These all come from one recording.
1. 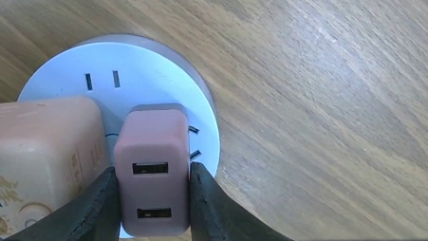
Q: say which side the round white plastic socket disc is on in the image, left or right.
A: Left
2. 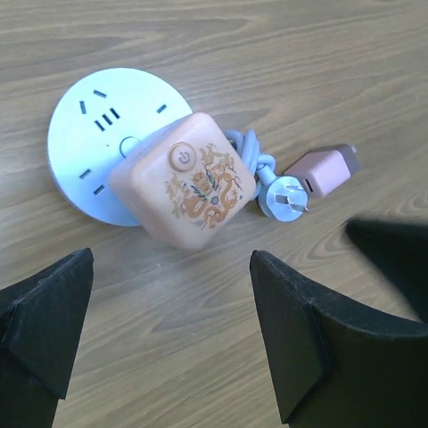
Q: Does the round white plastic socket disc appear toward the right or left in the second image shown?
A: Left
